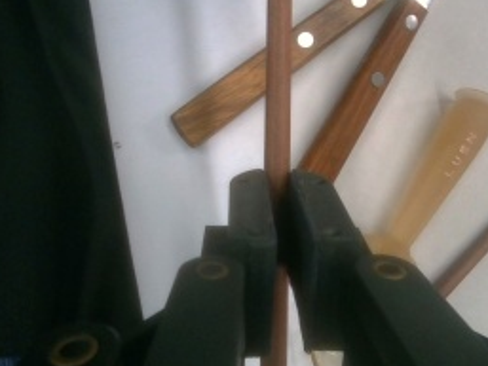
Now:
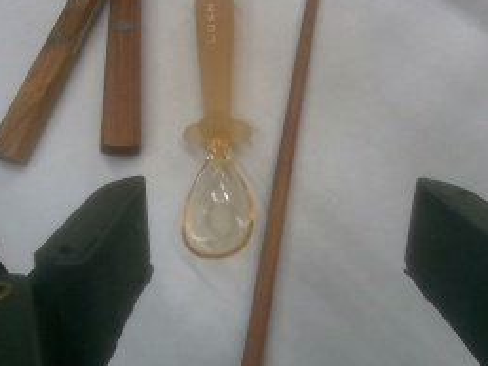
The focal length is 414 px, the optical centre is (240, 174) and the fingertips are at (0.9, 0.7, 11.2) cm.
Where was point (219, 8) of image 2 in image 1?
[476, 143]
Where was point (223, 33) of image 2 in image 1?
[459, 170]
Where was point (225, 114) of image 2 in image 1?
[405, 245]
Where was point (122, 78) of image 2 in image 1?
[342, 140]
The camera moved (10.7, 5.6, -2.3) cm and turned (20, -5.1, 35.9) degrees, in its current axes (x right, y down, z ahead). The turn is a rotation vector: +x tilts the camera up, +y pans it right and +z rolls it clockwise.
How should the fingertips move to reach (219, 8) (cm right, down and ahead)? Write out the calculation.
In image 1: (476, 143)
Lens distortion: small
With the camera's turn undone = (476, 143) rotated by (-20, 5.1, -35.9) degrees = (496, 132)
Disparity in x = 496 − 219 = 277 px
Pixels from centre = 496 − 240 = 256 px
Depth = (focal length × move right − pixels from centre × move ahead) ÷ disparity = (414 × 10.7 − 256 × (-2.3)) ÷ 277 = (4429.8 − (-588.8)) ÷ 277 = 5018.6 ÷ 277 = 18.1 cm
Right of the camera = (x − centre x) × depth ÷ focal length = (219 − 240) × 18.1 ÷ 414 = -0.9 cm
Down from the camera = (y − centre y) × depth ÷ focal length = (8 − 174) × 18.1 ÷ 414 = -7.3 cm
From the fingertips = (right, down, depth) − fingertips = (-0.9, -7.3, 18.1) − (0.9, 0.7, 11.2) = (-1.8, -8.0, 6.9) cm
Between the fingers? no
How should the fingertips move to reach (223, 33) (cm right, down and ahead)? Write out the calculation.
In image 1: (459, 170)
Lens distortion: small
With the camera's turn undone = (459, 170) rotated by (-20, 5.1, -35.9) degrees = (504, 163)
Disparity in x = 504 − 223 = 281 px
Pixels from centre = 504 − 240 = 264 px
Depth = (focal length × move right − pixels from centre × move ahead) ÷ disparity = (414 × 10.7 − 264 × (-2.3)) ÷ 281 = (4429.8 − (-607.2)) ÷ 281 = 5037 ÷ 281 = 17.9 cm
Right of the camera = (x − centre x) × depth ÷ focal length = (223 − 240) × 17.9 ÷ 414 = -0.7 cm
Down from the camera = (y − centre y) × depth ÷ focal length = (33 − 174) × 17.9 ÷ 414 = -6.1 cm
From the fingertips = (right, down, depth) − fingertips = (-0.7, -6.1, 17.9) − (0.9, 0.7, 11.2) = (-1.6, -6.8, 6.7) cm
Between the fingers? no
